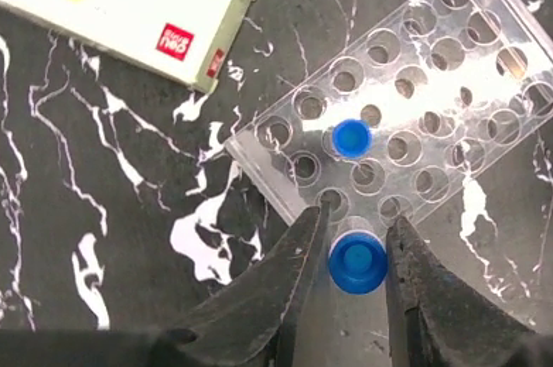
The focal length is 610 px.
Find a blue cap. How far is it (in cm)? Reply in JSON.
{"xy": [358, 253], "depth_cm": 13.6}
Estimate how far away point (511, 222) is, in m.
0.287
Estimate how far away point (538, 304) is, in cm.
28.8
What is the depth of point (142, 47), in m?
0.242
